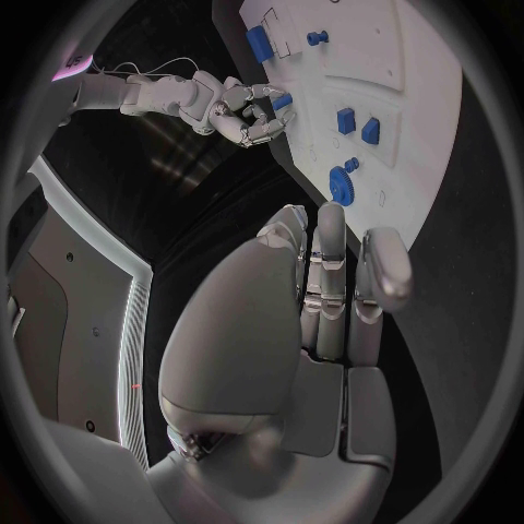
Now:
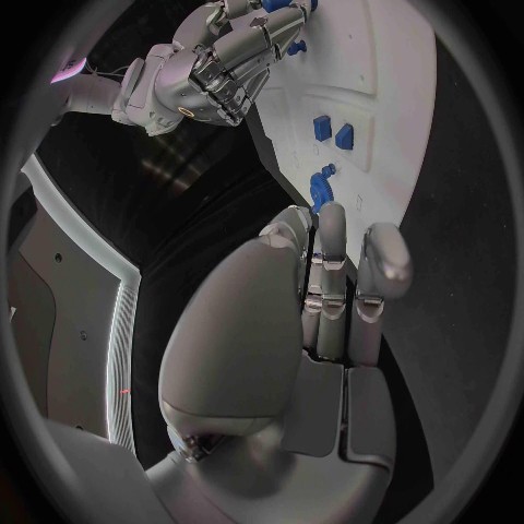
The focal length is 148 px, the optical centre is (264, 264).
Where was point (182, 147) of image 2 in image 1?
[191, 145]
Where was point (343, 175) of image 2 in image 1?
[366, 169]
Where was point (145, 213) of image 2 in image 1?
[156, 211]
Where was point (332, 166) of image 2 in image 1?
[355, 160]
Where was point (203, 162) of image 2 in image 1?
[213, 159]
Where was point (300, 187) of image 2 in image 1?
[317, 181]
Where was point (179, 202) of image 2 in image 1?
[190, 199]
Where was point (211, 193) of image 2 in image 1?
[221, 190]
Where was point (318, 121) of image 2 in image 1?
[342, 114]
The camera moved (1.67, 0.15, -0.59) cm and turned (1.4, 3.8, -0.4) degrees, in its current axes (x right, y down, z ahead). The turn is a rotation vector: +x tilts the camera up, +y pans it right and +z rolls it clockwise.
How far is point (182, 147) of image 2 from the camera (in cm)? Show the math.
In image 1: (191, 145)
Lens distortion: too large to triangulate
Estimated depth ≈ 81.3 cm
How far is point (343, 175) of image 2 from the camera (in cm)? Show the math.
In image 1: (366, 169)
Lens distortion: too large to triangulate
Estimated depth ≈ 16.8 cm
